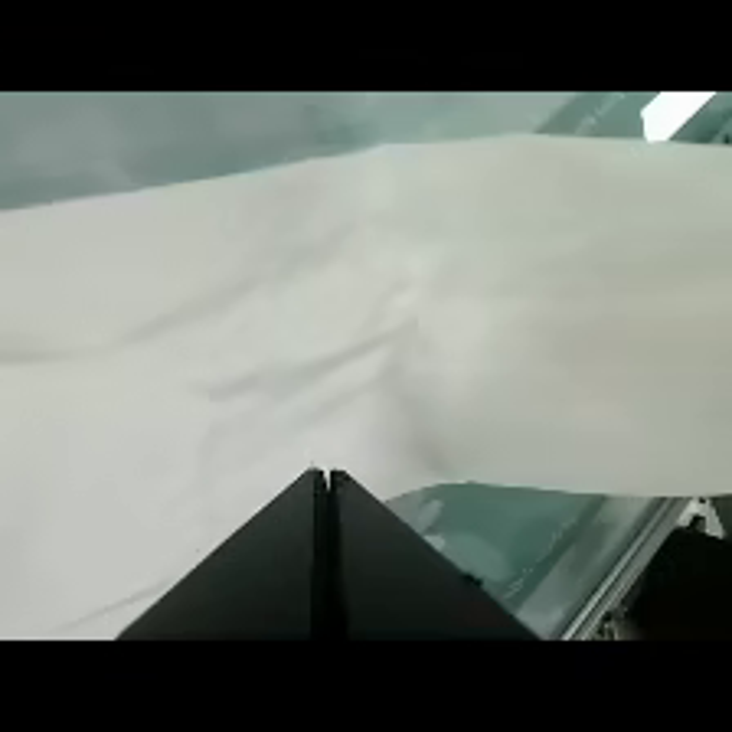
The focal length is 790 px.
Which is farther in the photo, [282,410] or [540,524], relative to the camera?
[540,524]

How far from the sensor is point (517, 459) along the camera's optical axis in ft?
1.554

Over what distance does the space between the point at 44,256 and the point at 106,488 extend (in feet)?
0.309

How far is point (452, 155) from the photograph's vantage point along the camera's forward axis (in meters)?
0.392

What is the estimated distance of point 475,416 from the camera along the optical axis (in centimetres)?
44.2

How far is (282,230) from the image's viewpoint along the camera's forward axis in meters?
0.336

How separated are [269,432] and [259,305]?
0.195 feet

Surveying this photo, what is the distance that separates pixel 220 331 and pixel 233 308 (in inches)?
0.44

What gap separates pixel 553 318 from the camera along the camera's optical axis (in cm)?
46.6

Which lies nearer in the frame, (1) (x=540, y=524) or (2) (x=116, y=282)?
(2) (x=116, y=282)

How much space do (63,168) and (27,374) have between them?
74 millimetres

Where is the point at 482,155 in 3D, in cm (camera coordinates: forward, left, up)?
(40.6, -7.3, 11.6)

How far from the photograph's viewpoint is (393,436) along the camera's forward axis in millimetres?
408

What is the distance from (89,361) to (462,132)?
21.8 cm

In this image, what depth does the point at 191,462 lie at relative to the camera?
0.334 m

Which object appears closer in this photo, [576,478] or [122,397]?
[122,397]

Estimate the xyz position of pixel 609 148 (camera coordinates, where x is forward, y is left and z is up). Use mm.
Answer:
(462, -158, 136)

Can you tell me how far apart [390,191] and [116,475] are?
180 millimetres

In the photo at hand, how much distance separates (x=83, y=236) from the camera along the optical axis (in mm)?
282

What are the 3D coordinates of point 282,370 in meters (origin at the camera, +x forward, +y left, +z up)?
(0.353, 0.026, 0.004)

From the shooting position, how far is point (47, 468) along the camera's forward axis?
0.965ft
